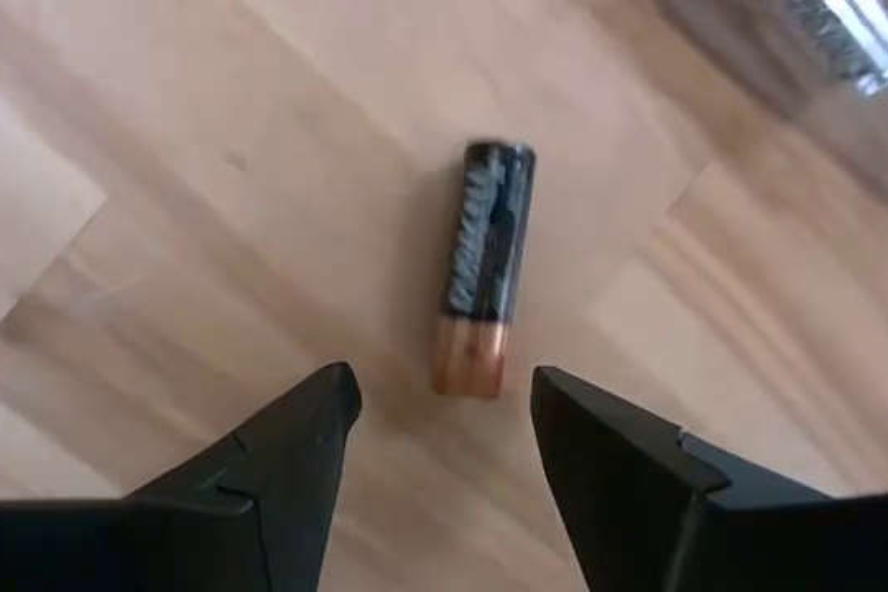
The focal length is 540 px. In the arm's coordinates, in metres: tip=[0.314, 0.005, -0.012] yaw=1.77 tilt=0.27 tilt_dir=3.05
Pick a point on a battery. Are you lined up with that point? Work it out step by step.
Battery: pixel (474, 321)
Spot straight below the gripper: (446, 387)
Offset right in the picture ≈ 0.003 m
Offset up in the picture ≈ 0.015 m
Picture right, in the arm's axes = (cos(yaw), sin(yaw)) = (cos(1.77), sin(1.77)) = (-0.198, 0.980)
Picture up, in the arm's axes = (-sin(yaw), cos(yaw)) = (-0.980, -0.198)
Move = offset right × picture right + offset up × picture up = 0.003 × (-0.198, 0.980) + 0.015 × (-0.980, -0.198) = (-0.015, 0.000) m
Target = tip + move = (0.314, 0.005) + (-0.015, 0.000) = (0.299, 0.005) m
Distance to move = √((-0.015)² + 0.000²) = 0.015 m
Lined up (within 0.02 m)? 0.015 < 0.02, so yes
